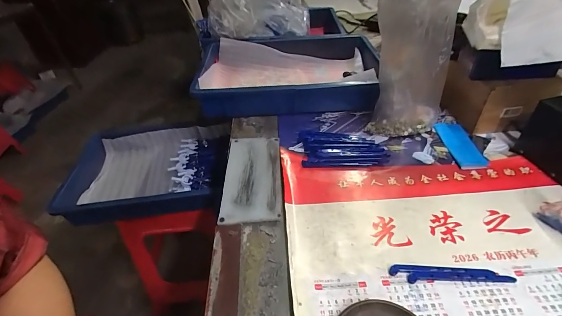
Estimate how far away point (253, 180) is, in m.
0.489
